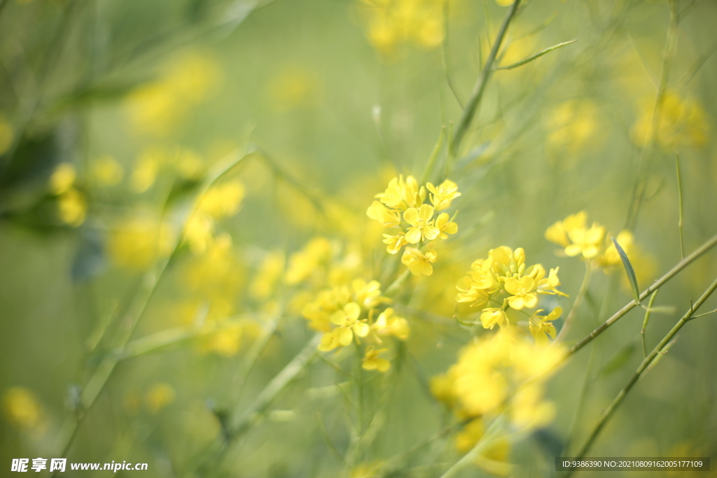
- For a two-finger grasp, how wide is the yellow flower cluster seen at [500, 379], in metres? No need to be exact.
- It measures about 0.05 metres.
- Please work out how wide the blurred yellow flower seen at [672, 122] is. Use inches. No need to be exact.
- Something like 2 inches.
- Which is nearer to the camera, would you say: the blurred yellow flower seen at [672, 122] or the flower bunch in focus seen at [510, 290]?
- Pretty sure it's the flower bunch in focus.
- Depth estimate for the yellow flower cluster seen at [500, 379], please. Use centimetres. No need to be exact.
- Around 19 centimetres.
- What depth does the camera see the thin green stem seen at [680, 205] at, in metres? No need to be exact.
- Around 0.17 metres.
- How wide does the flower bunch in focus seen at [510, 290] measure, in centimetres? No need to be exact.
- Maybe 4 centimetres.
